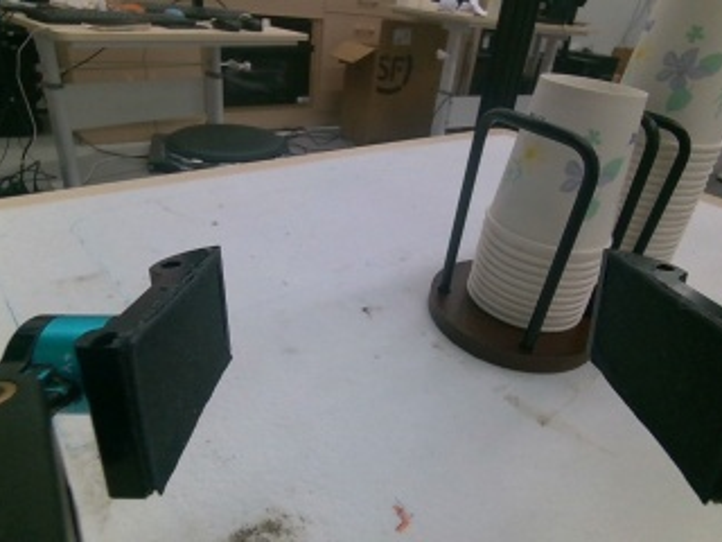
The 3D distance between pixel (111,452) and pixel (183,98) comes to 6.7 feet.
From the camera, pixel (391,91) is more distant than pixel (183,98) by 2.4 feet.
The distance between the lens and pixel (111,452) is 0.2 feet.
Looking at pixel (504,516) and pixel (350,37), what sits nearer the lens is pixel (504,516).
